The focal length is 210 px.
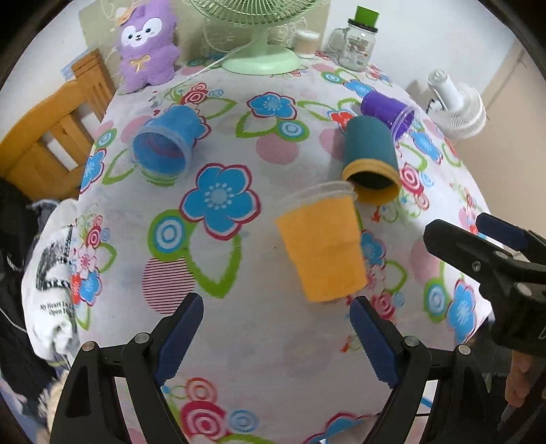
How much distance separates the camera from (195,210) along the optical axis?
8.25 inches

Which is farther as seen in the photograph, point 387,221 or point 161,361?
point 387,221

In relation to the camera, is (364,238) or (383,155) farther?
(364,238)

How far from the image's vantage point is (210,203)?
0.700ft

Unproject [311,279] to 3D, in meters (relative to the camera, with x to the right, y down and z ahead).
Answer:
(0.028, 0.032, 0.157)

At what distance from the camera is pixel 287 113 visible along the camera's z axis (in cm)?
27.5

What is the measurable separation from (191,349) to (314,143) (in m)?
0.28

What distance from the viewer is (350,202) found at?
0.15m

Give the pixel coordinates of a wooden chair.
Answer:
[55, 137]

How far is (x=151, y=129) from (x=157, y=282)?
0.15 meters

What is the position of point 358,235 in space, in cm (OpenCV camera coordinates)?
(6.6, -0.2, 15.6)

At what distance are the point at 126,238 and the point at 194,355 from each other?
144 mm

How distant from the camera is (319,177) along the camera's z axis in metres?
0.23

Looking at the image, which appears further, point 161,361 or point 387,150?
point 387,150

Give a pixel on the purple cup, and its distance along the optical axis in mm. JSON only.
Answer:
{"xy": [387, 111], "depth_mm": 232}

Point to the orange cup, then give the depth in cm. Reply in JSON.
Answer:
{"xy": [321, 246], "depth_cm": 14.7}

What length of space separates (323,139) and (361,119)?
62 mm

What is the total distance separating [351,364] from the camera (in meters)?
0.17

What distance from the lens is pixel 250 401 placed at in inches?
5.86

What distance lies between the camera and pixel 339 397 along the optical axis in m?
0.15

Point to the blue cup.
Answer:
(167, 140)
